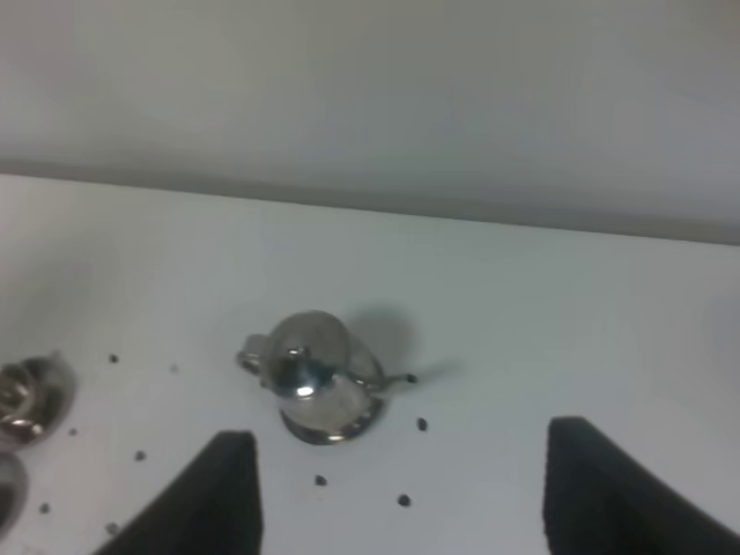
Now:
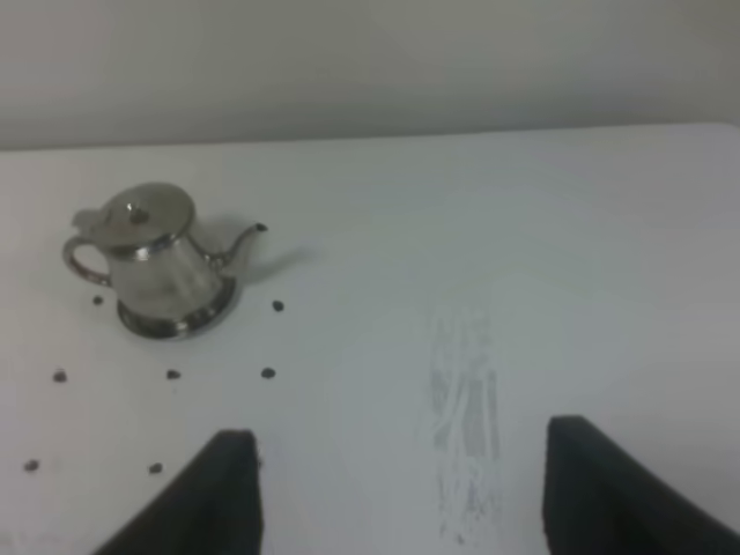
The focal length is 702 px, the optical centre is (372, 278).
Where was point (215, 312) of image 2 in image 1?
[365, 423]
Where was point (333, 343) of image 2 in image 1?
[470, 481]
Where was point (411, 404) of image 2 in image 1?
out of view
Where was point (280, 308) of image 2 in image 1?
[423, 427]
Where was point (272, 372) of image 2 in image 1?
[408, 501]
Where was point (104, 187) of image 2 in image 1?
[280, 250]
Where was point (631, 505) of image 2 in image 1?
on the gripper
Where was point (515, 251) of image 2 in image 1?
[677, 408]
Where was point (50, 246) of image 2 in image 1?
[230, 313]
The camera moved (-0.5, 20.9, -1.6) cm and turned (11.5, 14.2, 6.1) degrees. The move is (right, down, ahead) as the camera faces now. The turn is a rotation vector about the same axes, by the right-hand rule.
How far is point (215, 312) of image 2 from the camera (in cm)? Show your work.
Match in image 1: (365, 423)
Lens distortion: small
Without the rotation = (365, 423) rotated by (-11.5, -14.2, -6.1) degrees = (206, 596)
Parallax in y = 596 − 312 = 284 px
Pixels from centre = 596 − 278 = 318 px
Depth = (focal length × move down − pixels from centre × move ahead) / parallax = (702 × 20.9 − 318 × (-1.6)) / 284 = (14671.8 − (-508.8)) / 284 = 15180.6 / 284 = 53.5 cm
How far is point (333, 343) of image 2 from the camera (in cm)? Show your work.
Match in image 1: (470, 481)
Lens distortion: small
Without the rotation = (470, 481) rotated by (-11.5, -14.2, -6.1) degrees = (326, 640)
Parallax in y = 640 − 343 = 297 px
Pixels from centre = 640 − 278 = 362 px
Depth = (focal length × move down − pixels from centre × move ahead) / parallax = (702 × 20.9 − 362 × (-1.6)) / 297 = (14671.8 − (-579.2)) / 297 = 15251 / 297 = 51.4 cm
